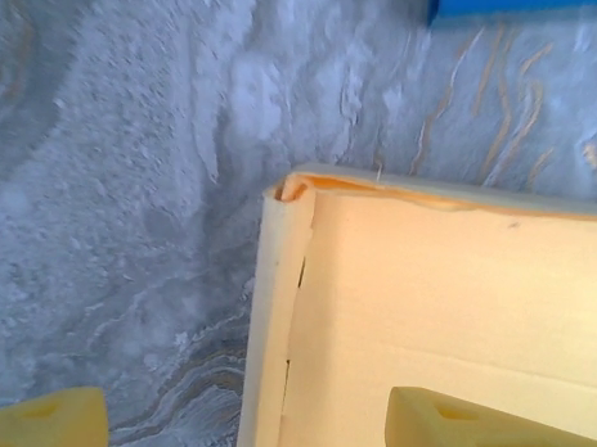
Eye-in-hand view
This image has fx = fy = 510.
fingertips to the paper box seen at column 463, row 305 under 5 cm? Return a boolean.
false
